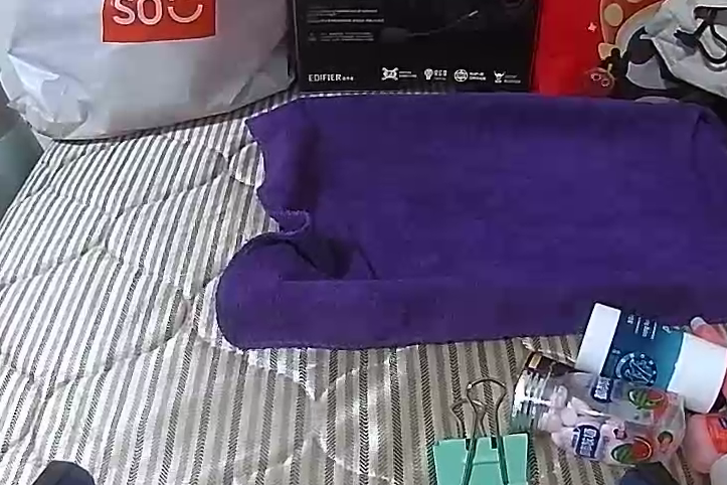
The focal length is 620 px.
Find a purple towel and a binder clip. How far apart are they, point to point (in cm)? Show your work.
Purple towel: at (426, 215), depth ≈ 39.8 cm
Binder clip: at (482, 461), depth ≈ 26.4 cm
Difference in the image plane ≈ 12.4 cm
Depth difference = 39.8 − 26.4 = 13.4 cm
Total distance = √(difference in the image plane² + depth difference²) = √(12.4² + 13.4²) = 18.3 cm
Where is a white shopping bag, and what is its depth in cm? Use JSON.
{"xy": [153, 16], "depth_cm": 40.3}
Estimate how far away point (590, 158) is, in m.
0.449
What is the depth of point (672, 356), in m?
0.267
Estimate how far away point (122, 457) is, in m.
0.281
